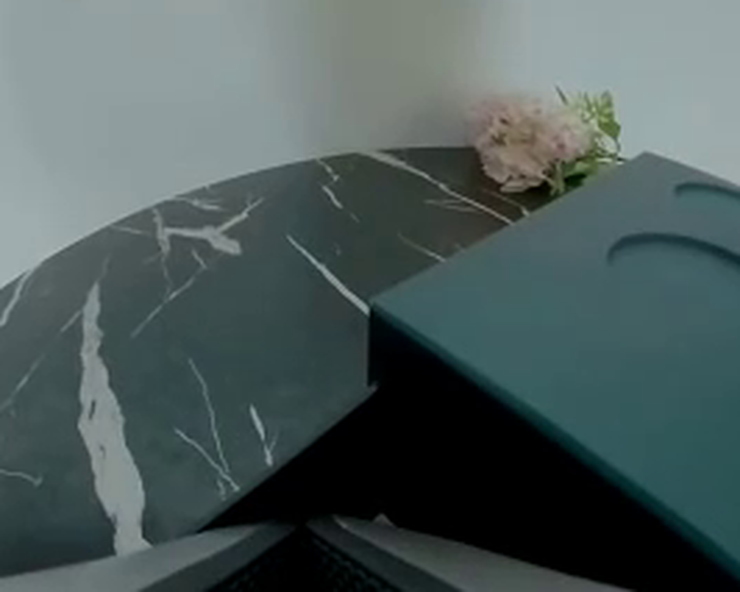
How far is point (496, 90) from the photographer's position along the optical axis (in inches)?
16.57

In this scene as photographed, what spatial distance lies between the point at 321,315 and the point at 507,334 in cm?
12.7

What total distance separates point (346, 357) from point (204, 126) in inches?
14.06

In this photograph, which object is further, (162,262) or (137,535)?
(162,262)

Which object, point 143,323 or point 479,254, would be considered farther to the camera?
point 143,323

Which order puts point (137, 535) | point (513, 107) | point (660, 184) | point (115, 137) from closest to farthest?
point (137, 535) < point (660, 184) < point (513, 107) < point (115, 137)

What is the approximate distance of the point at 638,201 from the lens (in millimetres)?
178

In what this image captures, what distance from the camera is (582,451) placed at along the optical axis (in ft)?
0.255

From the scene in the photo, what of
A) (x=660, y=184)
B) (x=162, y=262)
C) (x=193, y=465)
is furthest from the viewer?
(x=162, y=262)

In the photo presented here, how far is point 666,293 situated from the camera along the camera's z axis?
122 mm

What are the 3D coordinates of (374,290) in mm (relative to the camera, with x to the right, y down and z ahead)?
(2, -3, 235)

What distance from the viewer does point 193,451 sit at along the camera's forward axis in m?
0.148

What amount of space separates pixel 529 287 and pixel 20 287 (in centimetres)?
31.8

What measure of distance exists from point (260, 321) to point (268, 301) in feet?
0.055

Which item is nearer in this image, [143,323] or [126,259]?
[143,323]

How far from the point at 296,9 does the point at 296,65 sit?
0.180 feet

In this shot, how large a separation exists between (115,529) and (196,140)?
418 millimetres

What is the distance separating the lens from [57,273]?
25.4 cm

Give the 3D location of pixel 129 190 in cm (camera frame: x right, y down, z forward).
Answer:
(-28.9, -13.3, 45.5)

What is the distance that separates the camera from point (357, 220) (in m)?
0.305

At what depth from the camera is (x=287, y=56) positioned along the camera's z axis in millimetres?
390

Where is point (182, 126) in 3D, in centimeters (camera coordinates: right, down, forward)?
(-20.2, -19.0, 41.9)

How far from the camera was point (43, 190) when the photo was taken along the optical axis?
44.0 cm
